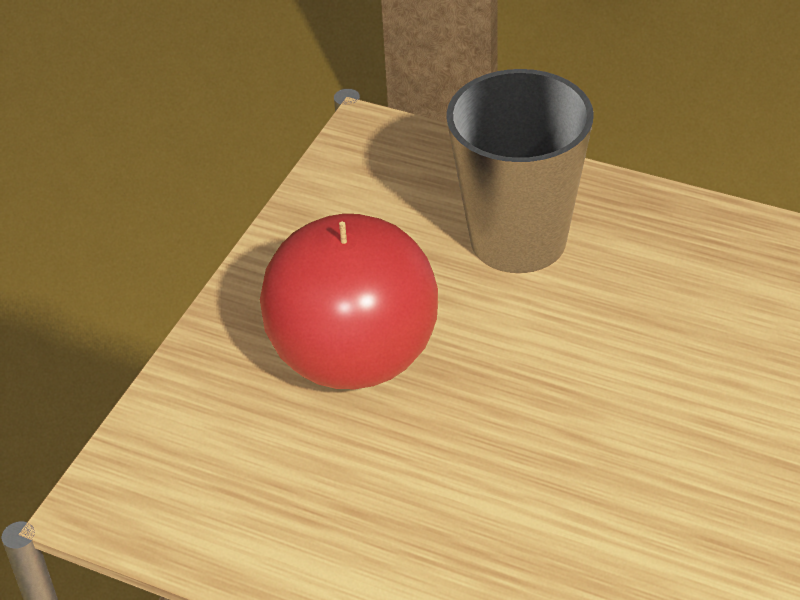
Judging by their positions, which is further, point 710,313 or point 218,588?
point 710,313

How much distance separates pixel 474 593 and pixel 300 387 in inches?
5.22

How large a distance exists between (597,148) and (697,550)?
2.048 metres

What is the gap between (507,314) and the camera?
75.2cm

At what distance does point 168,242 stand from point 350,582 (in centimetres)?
194.1

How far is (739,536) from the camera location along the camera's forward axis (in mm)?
660

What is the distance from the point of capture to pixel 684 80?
277.9 cm

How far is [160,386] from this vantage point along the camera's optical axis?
730mm

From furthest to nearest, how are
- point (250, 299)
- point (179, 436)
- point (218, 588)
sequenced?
1. point (250, 299)
2. point (179, 436)
3. point (218, 588)

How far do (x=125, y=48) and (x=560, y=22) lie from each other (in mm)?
770

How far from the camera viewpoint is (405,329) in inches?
27.00

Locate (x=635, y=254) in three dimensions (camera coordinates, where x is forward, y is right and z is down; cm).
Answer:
(77.6, 11.1, -2.1)

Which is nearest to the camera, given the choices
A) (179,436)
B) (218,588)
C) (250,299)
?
(218,588)

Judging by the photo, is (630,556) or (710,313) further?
(710,313)

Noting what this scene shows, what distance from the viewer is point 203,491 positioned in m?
0.688

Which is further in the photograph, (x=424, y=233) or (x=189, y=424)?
(x=424, y=233)

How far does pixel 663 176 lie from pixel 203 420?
77.82 inches

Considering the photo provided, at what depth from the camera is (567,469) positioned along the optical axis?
68.8 centimetres

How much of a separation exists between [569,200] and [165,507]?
0.227 metres

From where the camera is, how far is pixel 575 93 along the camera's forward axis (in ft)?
2.433

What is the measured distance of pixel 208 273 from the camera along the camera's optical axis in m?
2.501

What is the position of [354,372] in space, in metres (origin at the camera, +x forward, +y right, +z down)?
(0.689, -0.019, 0.030)

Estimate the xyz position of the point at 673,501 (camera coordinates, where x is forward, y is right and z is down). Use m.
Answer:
(0.674, 0.112, 0.082)
